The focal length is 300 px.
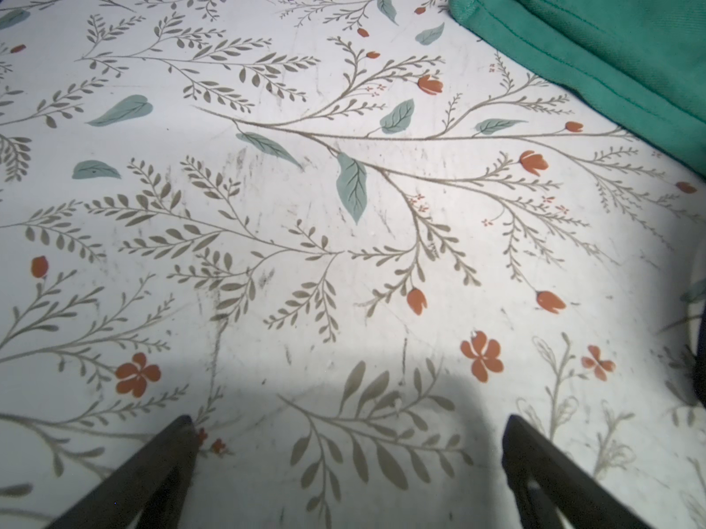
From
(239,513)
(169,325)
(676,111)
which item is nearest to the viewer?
(239,513)

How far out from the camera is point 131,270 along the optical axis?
0.391 ft

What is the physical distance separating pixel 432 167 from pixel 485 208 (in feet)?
0.106

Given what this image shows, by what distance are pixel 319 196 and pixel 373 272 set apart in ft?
0.145

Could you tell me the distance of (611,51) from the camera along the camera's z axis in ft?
0.623

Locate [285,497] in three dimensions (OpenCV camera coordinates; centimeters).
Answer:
(-2.1, 6.8, 9.2)

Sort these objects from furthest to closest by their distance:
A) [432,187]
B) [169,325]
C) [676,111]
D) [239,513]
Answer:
[676,111], [432,187], [169,325], [239,513]

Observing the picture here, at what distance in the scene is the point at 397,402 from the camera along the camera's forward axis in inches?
4.16

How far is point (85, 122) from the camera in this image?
0.151 metres

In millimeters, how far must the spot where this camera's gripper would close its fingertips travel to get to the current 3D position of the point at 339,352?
26

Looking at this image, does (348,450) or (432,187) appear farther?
(432,187)

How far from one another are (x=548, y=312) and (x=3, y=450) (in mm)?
197

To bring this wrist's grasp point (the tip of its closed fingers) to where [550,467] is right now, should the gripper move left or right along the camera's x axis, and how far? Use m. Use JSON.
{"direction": "right", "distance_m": 0.050}

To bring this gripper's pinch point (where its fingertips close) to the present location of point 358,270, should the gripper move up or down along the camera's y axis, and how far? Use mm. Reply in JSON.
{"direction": "up", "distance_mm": 48}

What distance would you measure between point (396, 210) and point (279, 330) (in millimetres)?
73

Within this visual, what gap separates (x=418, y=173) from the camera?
0.151 m

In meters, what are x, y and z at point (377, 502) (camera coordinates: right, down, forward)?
(0.008, 0.070, 0.093)

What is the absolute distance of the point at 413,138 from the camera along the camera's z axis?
16.0 cm

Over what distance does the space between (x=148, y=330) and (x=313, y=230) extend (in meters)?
0.074

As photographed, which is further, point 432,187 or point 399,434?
point 432,187

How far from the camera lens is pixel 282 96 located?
168mm

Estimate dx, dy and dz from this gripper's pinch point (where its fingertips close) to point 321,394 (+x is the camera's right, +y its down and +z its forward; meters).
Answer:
(-0.009, -0.007, 0.010)

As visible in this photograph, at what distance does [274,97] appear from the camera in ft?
0.550

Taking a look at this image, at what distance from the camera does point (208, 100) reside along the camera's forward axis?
16.3cm

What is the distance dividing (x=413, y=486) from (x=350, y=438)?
24 millimetres

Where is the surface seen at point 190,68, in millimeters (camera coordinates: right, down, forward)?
(-97, -109, 174)
